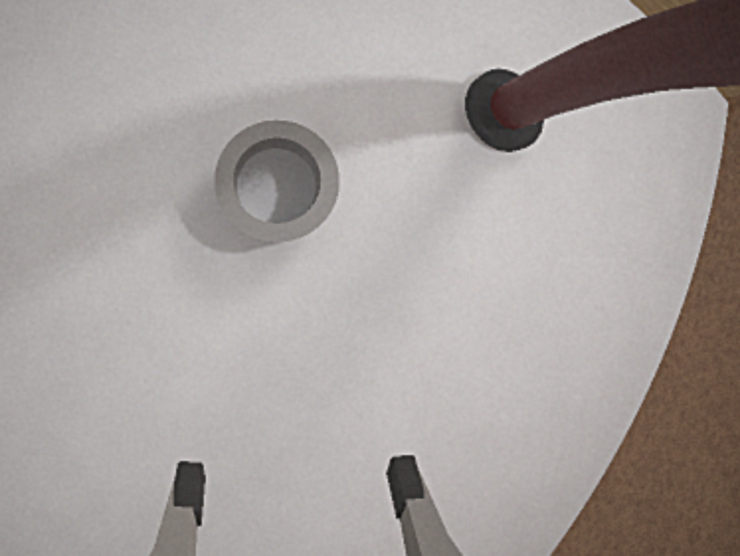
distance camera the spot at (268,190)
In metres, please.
0.429 m
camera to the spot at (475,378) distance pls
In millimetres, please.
492 mm
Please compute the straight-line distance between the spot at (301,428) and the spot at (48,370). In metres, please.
0.285 m
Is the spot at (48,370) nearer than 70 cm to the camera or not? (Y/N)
Y
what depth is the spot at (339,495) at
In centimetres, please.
47.1 cm
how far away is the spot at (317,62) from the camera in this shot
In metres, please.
0.429 m
